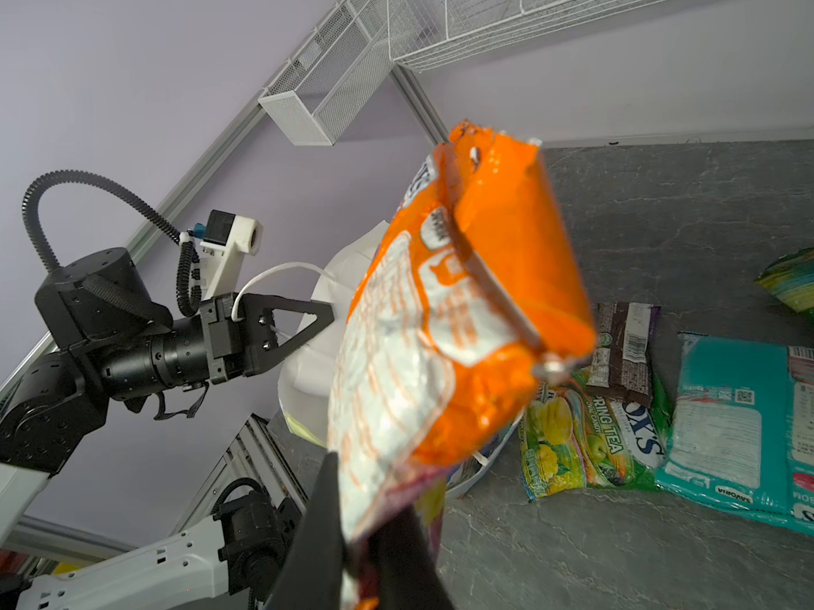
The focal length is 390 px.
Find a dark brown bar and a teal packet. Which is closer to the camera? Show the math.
Dark brown bar: at (624, 345), depth ≈ 42.5 cm
Teal packet: at (776, 434), depth ≈ 30.9 cm
Comparison: 30.9 < 42.5
Closer: teal packet
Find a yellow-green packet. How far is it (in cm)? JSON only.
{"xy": [586, 434], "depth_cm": 39.1}
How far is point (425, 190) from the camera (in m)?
0.08
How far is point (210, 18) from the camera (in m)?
0.64
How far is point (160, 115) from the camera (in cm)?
62.6
